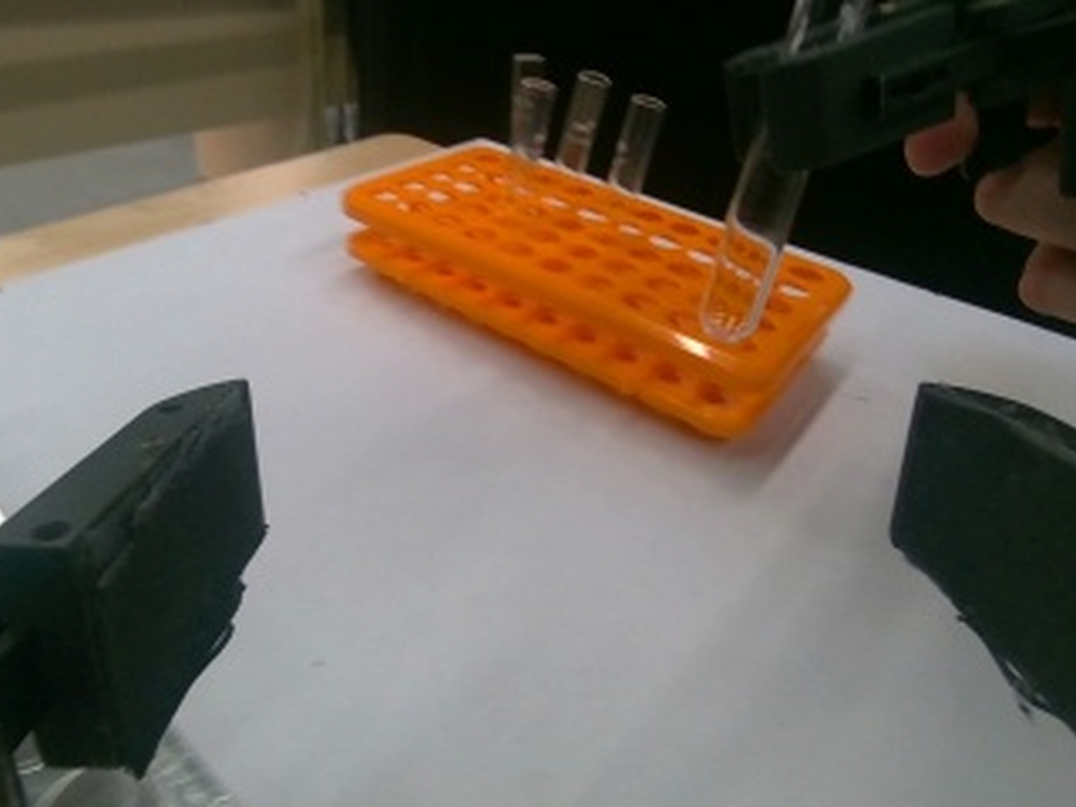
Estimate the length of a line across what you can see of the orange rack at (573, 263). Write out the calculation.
Physical size: about 24.5 cm
Opposite edges: (351, 188), (802, 364)
Size in pixels = sqrt((802 - 351)^2 + (364 - 188)^2) = 484 px
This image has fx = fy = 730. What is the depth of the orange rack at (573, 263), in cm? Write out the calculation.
Depth = focal length * physical size / size in pixels = 730 * 24.5 / 484 = 37.0 cm
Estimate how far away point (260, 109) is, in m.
1.707
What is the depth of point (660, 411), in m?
0.339
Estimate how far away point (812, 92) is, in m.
0.153
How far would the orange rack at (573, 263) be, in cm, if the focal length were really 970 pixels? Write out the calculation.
Depth = focal length * physical size / size in pixels = 970 * 24.5 / 484 = 49.1 cm
